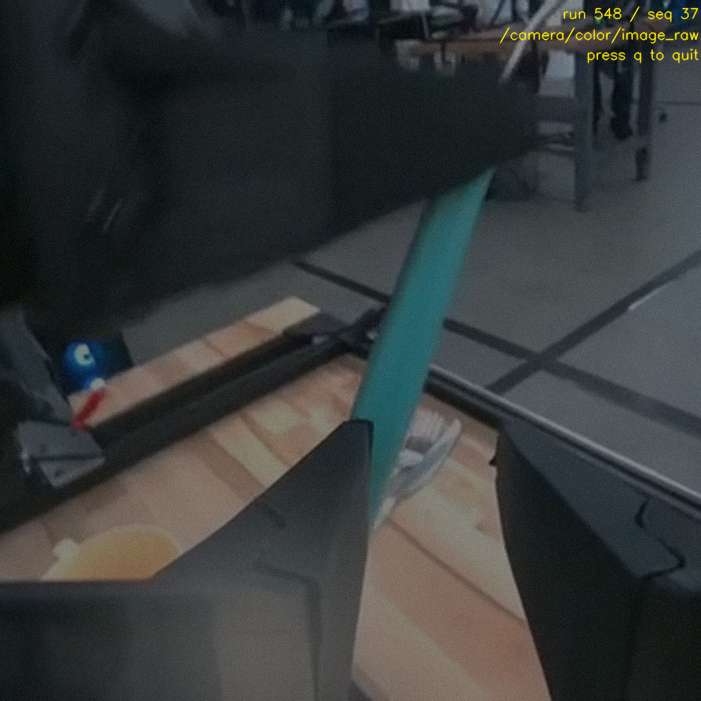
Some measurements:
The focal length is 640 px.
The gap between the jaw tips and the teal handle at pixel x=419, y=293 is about 3 centimetres.
